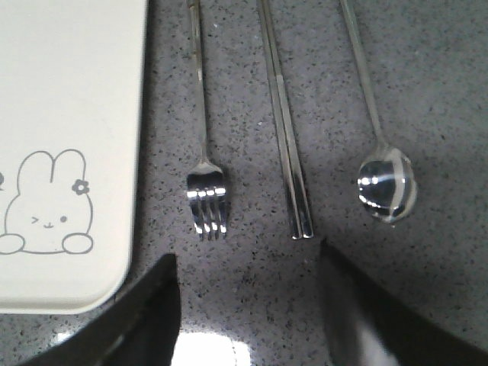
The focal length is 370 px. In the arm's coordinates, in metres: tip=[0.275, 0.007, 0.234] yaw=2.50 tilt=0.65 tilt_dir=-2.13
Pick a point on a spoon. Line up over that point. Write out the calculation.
Spoon: pixel (386, 184)
Where the gripper would land: (263, 281)
Error right in the image ≈ 0.082 m
Error up in the image ≈ 0.059 m
Image right, in the arm's axes = (cos(yaw), sin(yaw)) = (cos(2.50), sin(2.50)) = (-0.801, 0.598)
Image up, in the arm's axes = (-sin(yaw), cos(yaw)) = (-0.598, -0.801)
Move = error right × image right + error up × image up = 0.082 × (-0.801, 0.598) + 0.059 × (-0.598, -0.801) = (-0.101, 0.002) m
Target = tip + move = (0.275, 0.007) + (-0.101, 0.002) = (0.174, 0.009) m
Distance to move = √((-0.101)² + 0.002²) = 0.101 m
Lined up before moving (within 0.02 m)? 0.101 ≥ 0.02, so no
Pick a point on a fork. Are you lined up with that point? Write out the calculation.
Fork: pixel (206, 182)
Where the gripper would land: (263, 281)
Error right in the image ≈ -0.033 m
Error up in the image ≈ 0.061 m
Image right, in the arm's axes = (cos(yaw), sin(yaw)) = (cos(2.50), sin(2.50)) = (-0.801, 0.598)
Image up, in the arm's axes = (-sin(yaw), cos(yaw)) = (-0.598, -0.801)
Move = error right × image right + error up × image up = -0.033 × (-0.801, 0.598) + 0.061 × (-0.598, -0.801) = (-0.010, -0.069) m
Target = tip + move = (0.275, 0.007) + (-0.010, -0.069) = (0.265, -0.062) m
Distance to move = √((-0.010)² + (-0.069)²) = 0.070 m
Lined up (within 0.02 m)? 0.070 ≥ 0.02, so no
